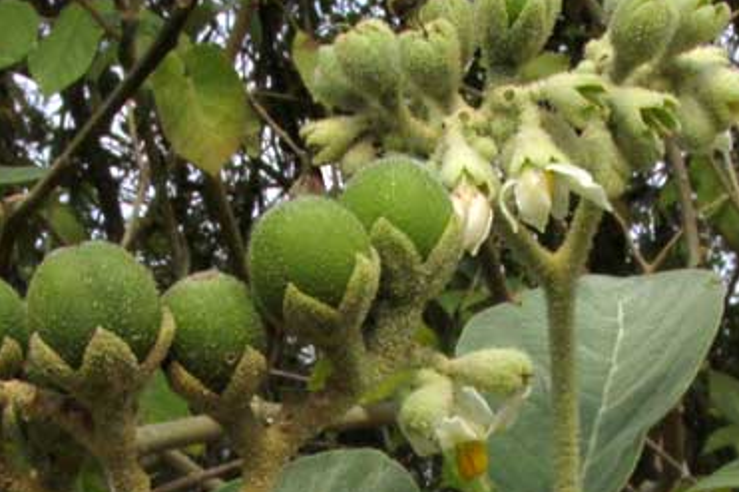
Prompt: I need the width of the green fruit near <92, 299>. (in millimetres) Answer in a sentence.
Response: I'd say 12 mm.

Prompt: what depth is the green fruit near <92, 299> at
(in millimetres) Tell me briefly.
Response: 202 mm or so.

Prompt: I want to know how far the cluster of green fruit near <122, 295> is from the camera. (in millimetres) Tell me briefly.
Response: Somewhere near 202 mm.

